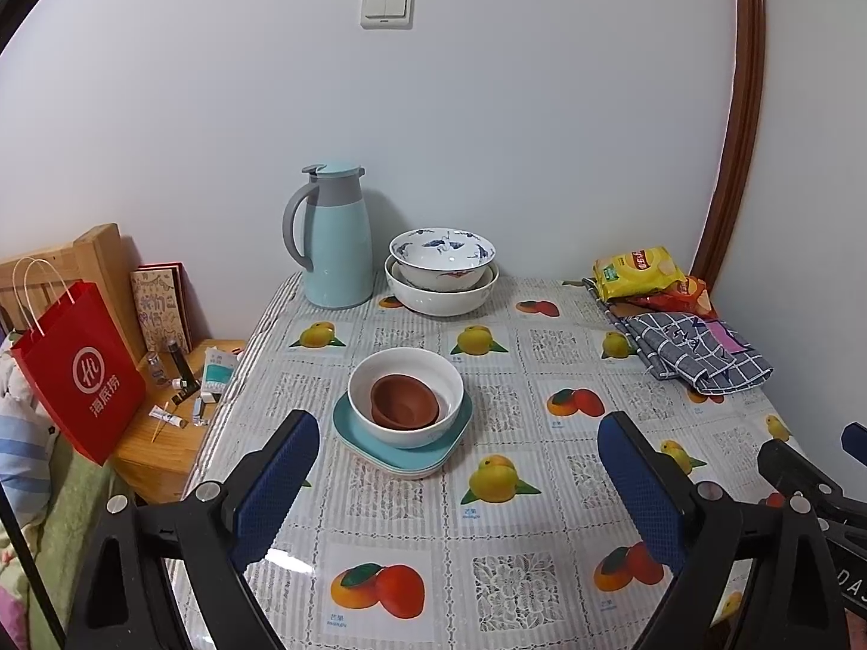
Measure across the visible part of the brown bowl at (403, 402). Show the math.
Actual size ≈ 7.1 cm
Edges: (370, 402), (439, 404)
Apparent size = √((439 − 370)² + (404 − 402)²) = 69 px
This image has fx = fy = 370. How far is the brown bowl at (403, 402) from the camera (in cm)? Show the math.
Depth = focal length × actual size / apparent size = 370 × 7.1 / 69 = 38.1 cm
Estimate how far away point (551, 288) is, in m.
0.734
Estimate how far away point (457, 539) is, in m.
0.301
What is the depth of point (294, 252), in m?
0.526
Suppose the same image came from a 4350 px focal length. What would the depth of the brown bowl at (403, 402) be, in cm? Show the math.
Depth = focal length × actual size / apparent size = 4350 × 7.1 / 69 = 447.6 cm
